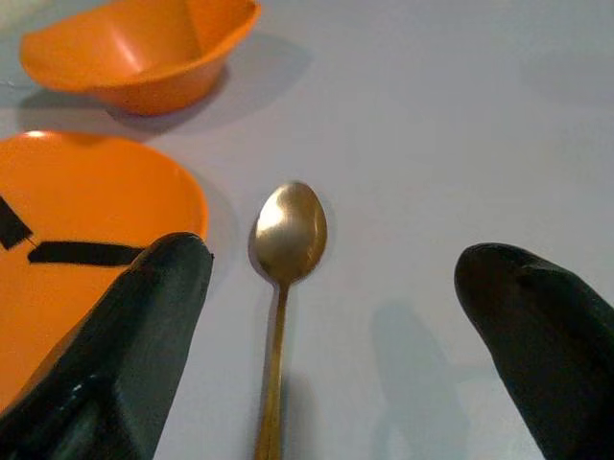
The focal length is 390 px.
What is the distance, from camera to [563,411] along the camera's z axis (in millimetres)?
67

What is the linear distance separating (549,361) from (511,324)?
11mm

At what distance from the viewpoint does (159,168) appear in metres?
0.250

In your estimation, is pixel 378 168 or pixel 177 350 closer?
pixel 177 350

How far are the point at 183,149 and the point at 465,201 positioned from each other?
0.194 m

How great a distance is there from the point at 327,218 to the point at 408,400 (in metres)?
0.104

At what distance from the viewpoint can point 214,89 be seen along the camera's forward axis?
335mm

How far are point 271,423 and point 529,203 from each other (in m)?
0.175

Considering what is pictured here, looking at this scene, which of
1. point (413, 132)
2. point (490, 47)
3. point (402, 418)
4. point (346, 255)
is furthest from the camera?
point (490, 47)

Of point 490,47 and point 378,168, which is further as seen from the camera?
point 490,47

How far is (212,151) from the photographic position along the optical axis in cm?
27.4

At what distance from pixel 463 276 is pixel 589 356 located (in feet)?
0.127

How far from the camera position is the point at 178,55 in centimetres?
36.5

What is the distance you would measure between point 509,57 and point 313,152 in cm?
19.4

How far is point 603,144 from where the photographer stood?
0.238 meters

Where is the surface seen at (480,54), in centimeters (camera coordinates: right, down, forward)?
(14.6, -14.5, 32.6)

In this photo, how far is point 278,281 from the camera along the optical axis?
0.640 feet

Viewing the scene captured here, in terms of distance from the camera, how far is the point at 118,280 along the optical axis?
2.89 inches

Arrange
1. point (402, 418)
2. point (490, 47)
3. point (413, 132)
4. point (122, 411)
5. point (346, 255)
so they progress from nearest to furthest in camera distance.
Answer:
point (122, 411)
point (402, 418)
point (346, 255)
point (413, 132)
point (490, 47)

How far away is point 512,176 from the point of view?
228mm

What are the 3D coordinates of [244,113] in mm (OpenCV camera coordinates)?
(-50, -88, 305)

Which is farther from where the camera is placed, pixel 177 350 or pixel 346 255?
pixel 346 255

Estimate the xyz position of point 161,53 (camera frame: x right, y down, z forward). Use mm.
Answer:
(-138, -163, 365)
